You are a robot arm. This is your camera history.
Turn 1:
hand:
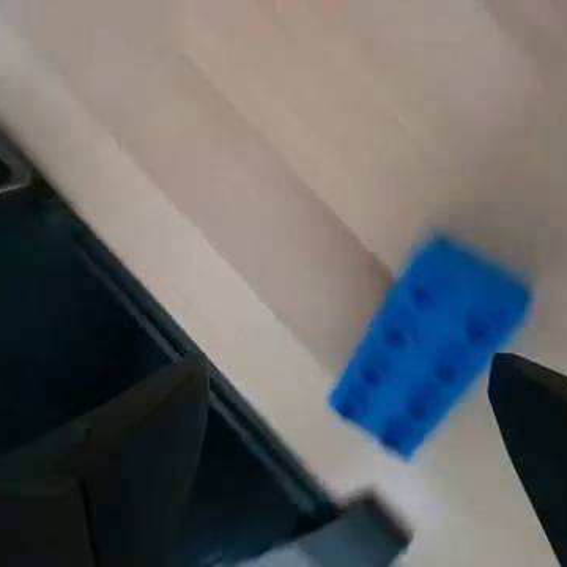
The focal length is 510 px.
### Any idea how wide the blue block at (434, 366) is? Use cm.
approximately 3.4 cm

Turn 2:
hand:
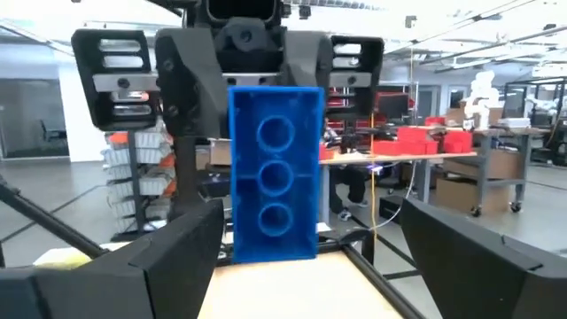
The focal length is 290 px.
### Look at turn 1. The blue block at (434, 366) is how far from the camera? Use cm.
approximately 14.8 cm

